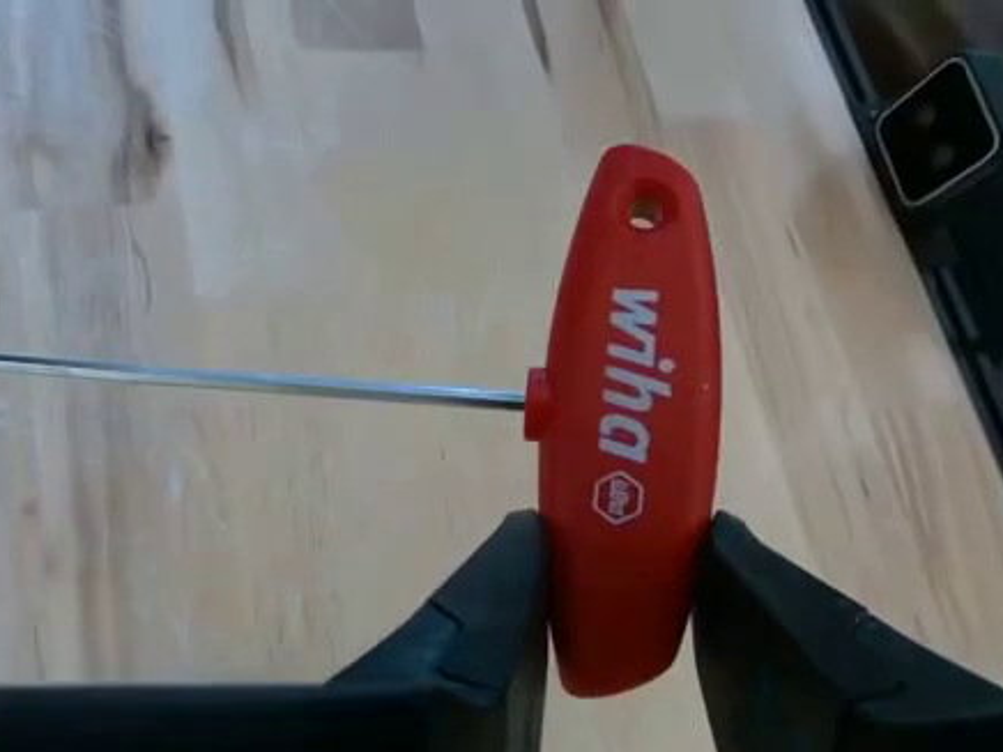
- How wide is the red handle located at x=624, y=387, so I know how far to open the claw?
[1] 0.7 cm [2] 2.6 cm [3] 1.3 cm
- [2] 2.6 cm
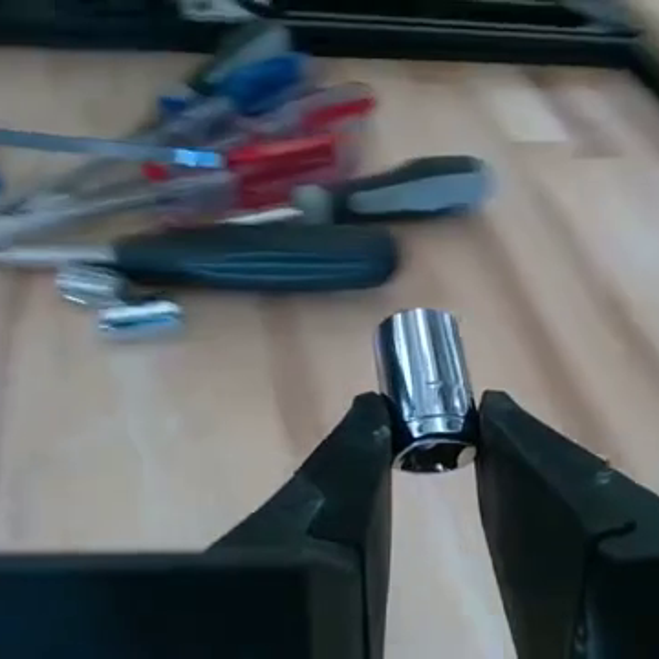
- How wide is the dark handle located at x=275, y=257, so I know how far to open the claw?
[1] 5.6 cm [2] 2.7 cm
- [2] 2.7 cm
